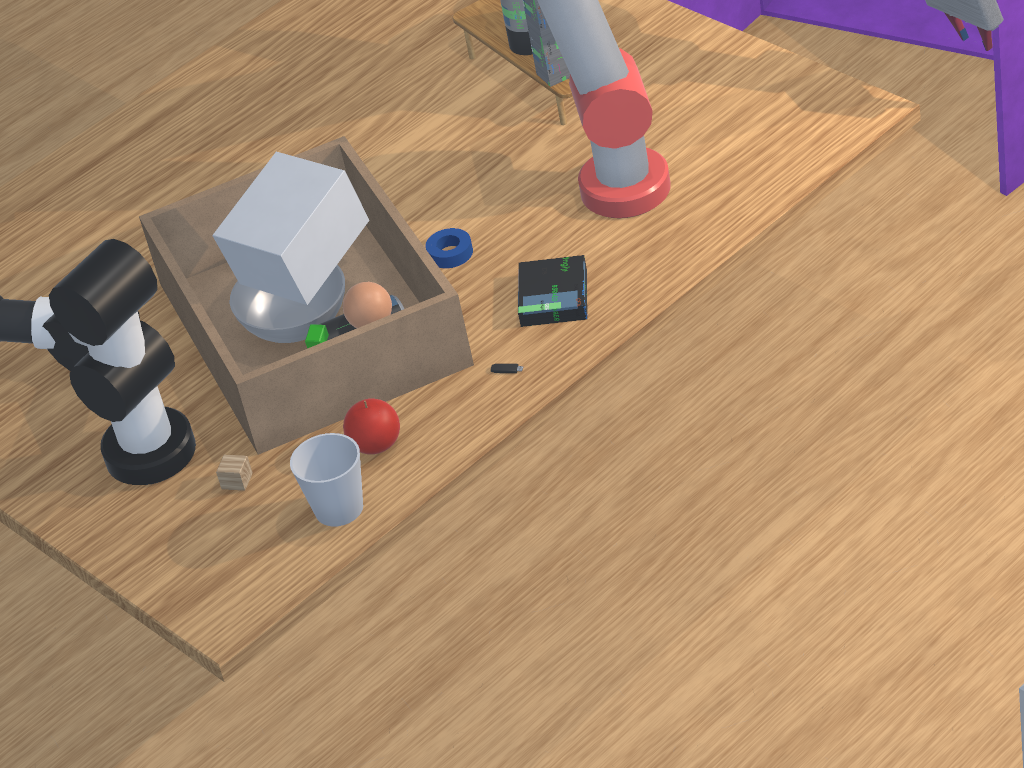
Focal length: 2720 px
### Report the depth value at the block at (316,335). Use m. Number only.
3.44

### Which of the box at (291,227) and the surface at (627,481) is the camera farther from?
surface at (627,481)

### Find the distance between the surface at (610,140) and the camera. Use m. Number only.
3.58

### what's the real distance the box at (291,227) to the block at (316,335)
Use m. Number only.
0.14

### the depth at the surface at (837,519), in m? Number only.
4.08

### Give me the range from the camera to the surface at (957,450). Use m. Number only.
4.15

